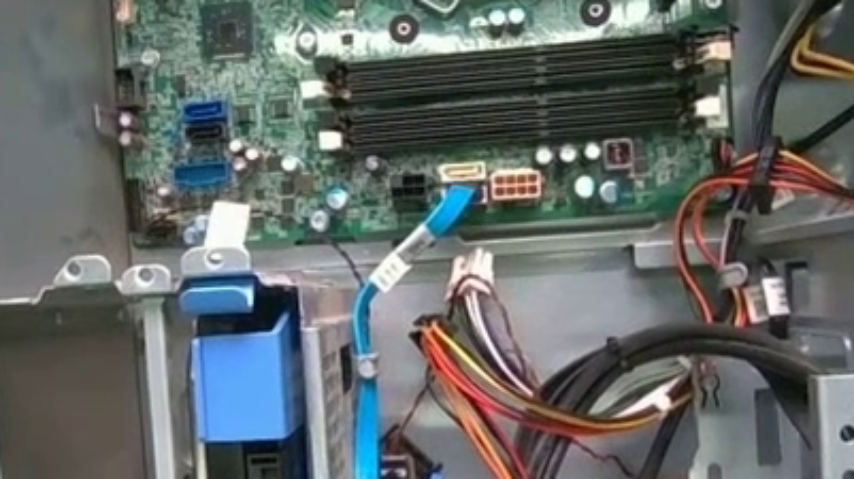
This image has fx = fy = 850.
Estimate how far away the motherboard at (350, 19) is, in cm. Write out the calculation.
True span ≈ 24.9 cm
Opposite edges: (116, 24), (727, 11)
Apparent span = √((727 - 116)² + (24 - 11)²) = 611 px
Depth = focal length × true span / apparent span = 850 × 24.9 / 611 = 34.6 cm
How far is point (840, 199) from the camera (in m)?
0.284
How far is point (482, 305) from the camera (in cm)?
33.8
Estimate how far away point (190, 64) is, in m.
0.355
